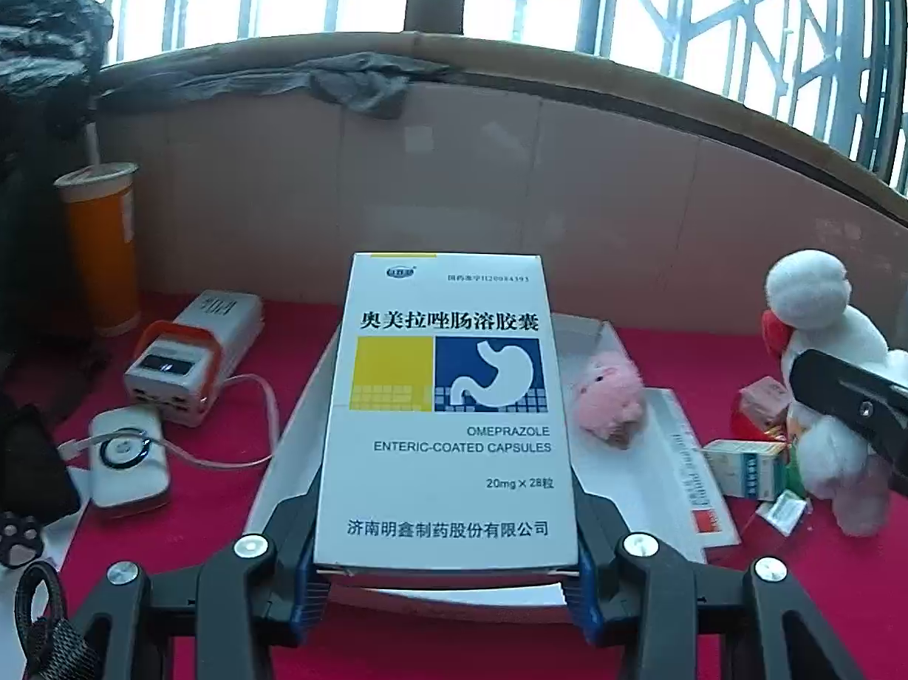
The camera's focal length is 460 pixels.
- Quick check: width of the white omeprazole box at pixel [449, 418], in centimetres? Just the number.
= 4.8
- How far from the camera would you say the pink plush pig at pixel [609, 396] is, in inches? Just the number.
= 12.8
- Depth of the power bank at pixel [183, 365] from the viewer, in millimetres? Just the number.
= 303
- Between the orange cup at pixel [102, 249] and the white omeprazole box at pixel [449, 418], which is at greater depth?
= orange cup
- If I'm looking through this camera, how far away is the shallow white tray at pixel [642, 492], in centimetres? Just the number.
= 29.4
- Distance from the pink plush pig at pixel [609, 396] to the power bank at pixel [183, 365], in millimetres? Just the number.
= 321
